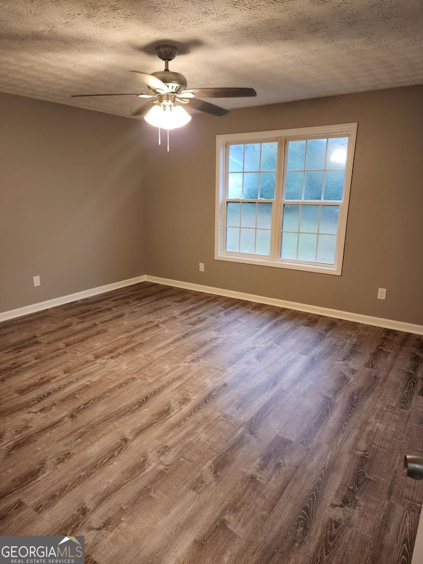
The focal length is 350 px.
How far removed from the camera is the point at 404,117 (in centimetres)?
355

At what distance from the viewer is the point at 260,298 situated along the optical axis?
4.84 meters

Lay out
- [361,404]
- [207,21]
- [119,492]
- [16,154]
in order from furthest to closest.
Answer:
1. [16,154]
2. [361,404]
3. [207,21]
4. [119,492]

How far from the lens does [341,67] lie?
2955mm

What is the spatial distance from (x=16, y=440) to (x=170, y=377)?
1143 mm

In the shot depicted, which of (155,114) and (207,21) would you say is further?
(155,114)

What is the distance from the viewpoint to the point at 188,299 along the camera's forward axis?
4898mm

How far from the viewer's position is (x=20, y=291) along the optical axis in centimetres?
420

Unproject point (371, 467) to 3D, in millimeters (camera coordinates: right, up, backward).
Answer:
(894, -1036, -1965)

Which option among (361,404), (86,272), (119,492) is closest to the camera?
(119,492)

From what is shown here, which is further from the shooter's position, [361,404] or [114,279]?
[114,279]

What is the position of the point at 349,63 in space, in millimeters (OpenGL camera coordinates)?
(1124, 1779, -2871)

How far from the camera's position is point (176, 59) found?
112 inches

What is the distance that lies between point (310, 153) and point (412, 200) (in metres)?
1.28

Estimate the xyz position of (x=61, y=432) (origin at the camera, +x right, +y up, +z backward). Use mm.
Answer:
(-939, -945, -2209)

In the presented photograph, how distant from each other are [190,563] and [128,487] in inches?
20.0

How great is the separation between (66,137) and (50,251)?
1435 mm

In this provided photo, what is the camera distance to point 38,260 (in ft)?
14.2

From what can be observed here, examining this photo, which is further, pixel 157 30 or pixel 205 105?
pixel 205 105

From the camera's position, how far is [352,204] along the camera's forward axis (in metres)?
3.98

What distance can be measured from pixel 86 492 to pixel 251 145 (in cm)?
421

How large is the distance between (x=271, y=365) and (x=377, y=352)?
1091mm

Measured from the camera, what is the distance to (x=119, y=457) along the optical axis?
2.00 m
